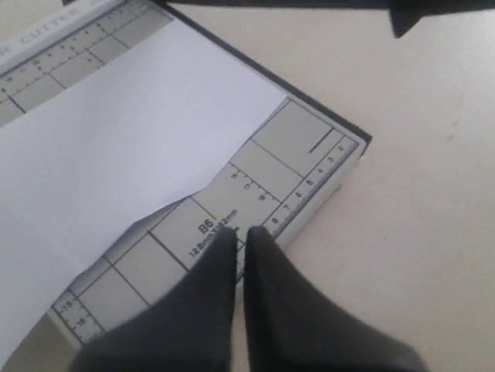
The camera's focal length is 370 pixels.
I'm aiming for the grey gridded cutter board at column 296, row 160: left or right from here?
right
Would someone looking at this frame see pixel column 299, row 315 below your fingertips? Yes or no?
yes
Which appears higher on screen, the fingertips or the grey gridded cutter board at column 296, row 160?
the grey gridded cutter board at column 296, row 160
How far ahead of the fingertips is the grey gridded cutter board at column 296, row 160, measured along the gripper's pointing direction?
0.095 m
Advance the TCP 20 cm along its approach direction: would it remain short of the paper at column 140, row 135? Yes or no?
no
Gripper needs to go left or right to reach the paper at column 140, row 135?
left
